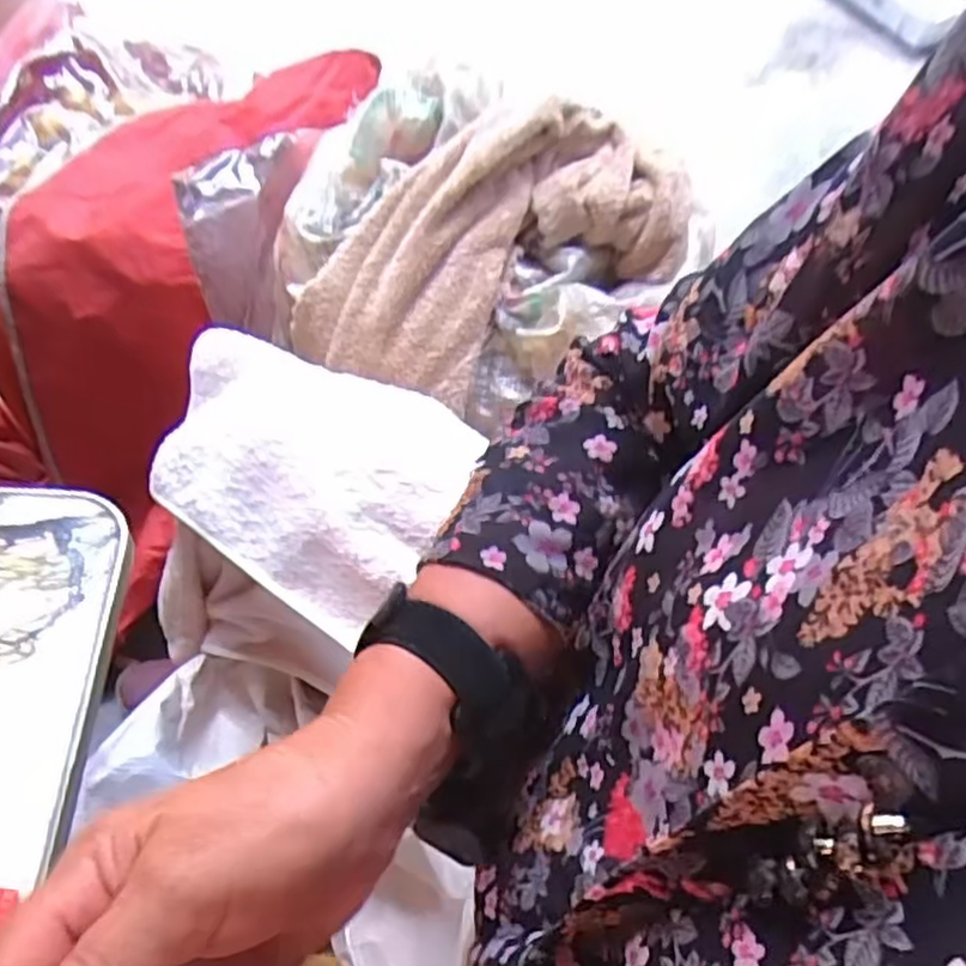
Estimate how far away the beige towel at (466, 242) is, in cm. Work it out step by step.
Opposite edges: (340, 373), (632, 126)
Actual size ~ 25.9 cm
Size in pixels = sqrt((632 - 340)**2 + (373 - 126)**2) = 382 px
Focal length ~ 810 px
Distance from the camera = focal length * actual size / size in pixels = 810 * 25.9 / 382 = 54.9 cm
